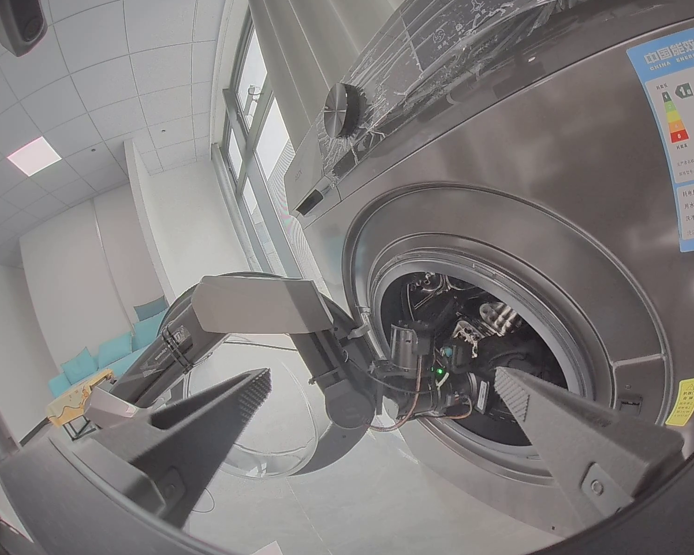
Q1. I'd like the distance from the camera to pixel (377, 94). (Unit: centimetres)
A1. 17.3 centimetres

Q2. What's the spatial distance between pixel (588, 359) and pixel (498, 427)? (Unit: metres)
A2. 0.234 metres

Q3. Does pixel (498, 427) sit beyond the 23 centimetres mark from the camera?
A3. yes

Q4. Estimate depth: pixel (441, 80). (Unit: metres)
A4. 0.120 metres

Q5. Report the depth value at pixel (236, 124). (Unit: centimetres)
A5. 227.0 centimetres

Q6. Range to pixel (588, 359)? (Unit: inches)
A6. 5.0 inches

